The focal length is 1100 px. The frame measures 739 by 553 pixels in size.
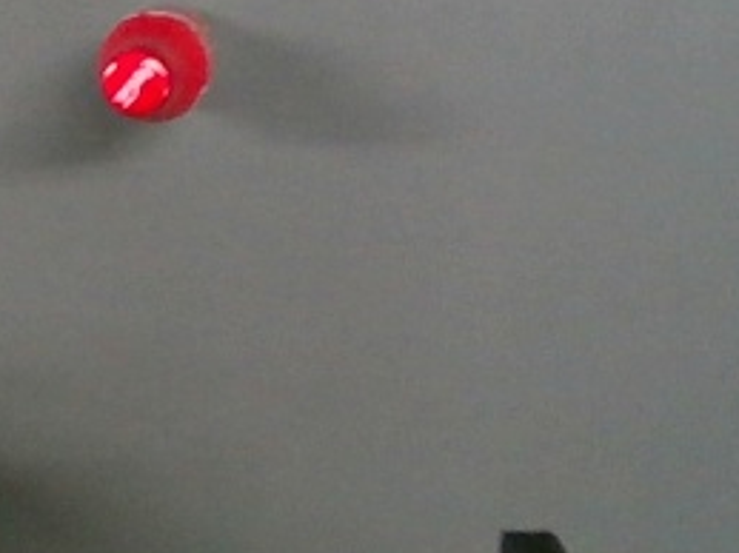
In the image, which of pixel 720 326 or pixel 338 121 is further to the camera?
pixel 720 326

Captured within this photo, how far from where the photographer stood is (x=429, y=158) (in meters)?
0.625

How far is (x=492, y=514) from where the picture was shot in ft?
2.260

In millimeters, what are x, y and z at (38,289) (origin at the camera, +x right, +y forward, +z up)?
(-190, 617, -8)

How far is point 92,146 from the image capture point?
0.598 m

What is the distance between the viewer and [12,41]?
576 millimetres

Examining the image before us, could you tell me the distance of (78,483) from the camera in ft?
2.136

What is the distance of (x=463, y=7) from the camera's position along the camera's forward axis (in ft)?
1.982

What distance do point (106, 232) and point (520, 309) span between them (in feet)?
0.795

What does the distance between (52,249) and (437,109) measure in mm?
231

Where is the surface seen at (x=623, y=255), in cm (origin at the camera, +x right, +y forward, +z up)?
(14.3, 65.4, 1.4)

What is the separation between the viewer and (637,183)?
644 millimetres

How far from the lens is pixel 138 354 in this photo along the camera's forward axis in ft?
2.081

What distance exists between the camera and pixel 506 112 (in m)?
0.623

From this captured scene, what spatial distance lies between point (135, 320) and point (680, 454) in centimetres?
33.3

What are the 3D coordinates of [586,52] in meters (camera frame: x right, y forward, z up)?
(0.119, 0.620, 0.125)

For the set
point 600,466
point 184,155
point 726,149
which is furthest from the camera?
point 600,466

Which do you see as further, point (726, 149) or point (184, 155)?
point (726, 149)

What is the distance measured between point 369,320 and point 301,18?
0.178 metres

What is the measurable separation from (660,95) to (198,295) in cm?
28.3

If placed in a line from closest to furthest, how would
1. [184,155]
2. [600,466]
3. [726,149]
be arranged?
[184,155]
[726,149]
[600,466]

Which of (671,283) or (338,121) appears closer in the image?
(338,121)

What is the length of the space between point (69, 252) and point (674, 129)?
0.348 metres
